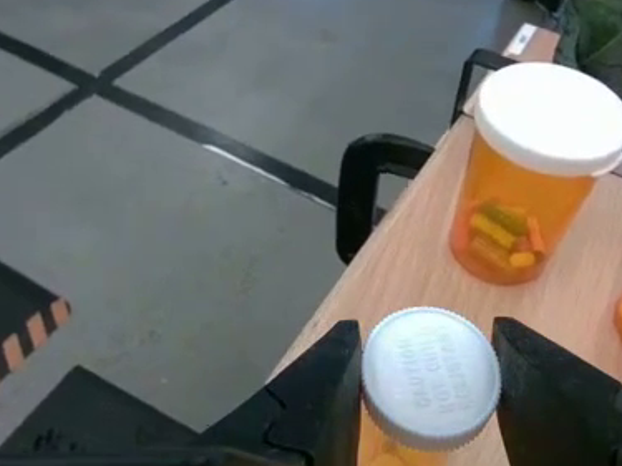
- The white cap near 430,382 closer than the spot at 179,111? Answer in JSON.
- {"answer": true}
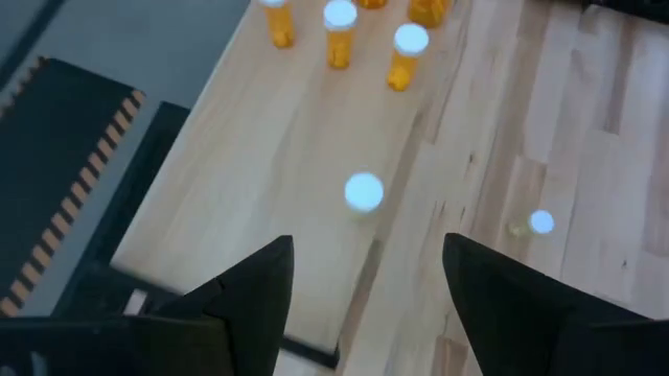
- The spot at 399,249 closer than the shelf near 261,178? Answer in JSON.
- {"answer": false}
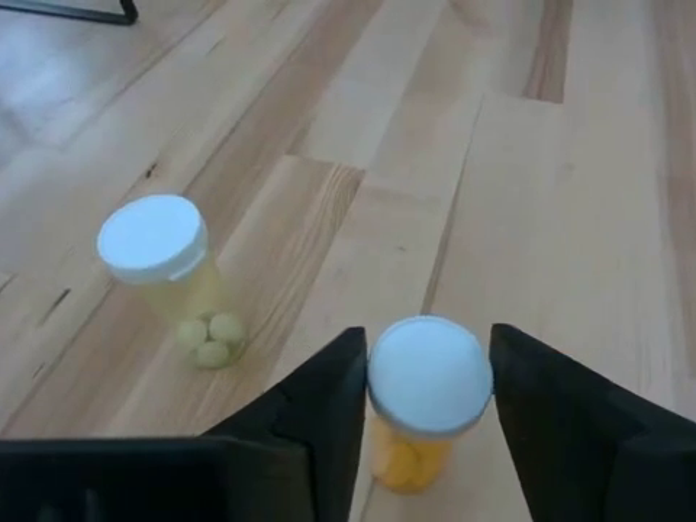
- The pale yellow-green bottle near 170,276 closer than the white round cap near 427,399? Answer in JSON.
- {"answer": false}
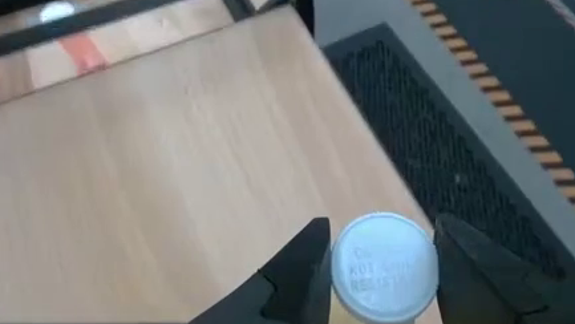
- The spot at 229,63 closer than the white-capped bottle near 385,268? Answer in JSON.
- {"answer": false}
